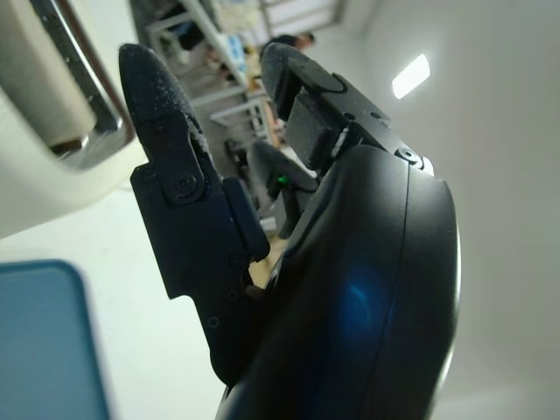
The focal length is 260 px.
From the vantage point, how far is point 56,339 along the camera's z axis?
260mm

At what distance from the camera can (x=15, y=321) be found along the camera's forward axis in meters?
0.23

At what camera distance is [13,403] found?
0.21 meters

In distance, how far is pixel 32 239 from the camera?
0.26 meters

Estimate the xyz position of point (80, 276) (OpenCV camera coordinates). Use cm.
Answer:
(-22.2, 8.3, 30.6)

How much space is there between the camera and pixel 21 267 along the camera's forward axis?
9.72 inches

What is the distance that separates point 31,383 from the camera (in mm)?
227

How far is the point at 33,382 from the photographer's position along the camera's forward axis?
0.23 m

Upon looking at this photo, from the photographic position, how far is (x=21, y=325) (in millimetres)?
234

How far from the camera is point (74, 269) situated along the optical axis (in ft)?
0.99
